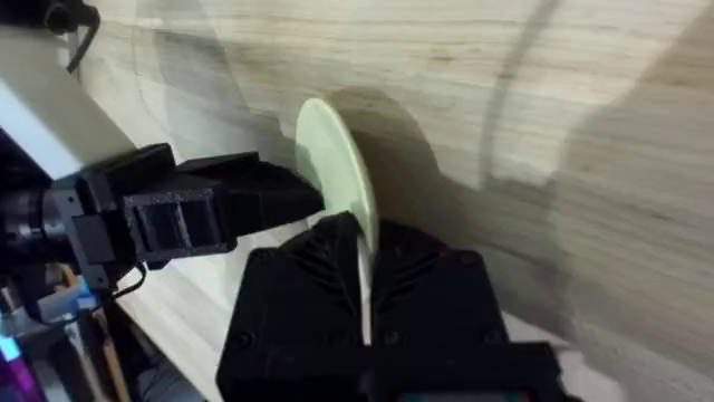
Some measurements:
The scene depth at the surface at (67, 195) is 0.201 metres.
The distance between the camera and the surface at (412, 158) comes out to 0.212 metres.
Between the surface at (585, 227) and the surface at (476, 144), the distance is 0.056 metres.
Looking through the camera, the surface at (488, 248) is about 0.199 metres away.
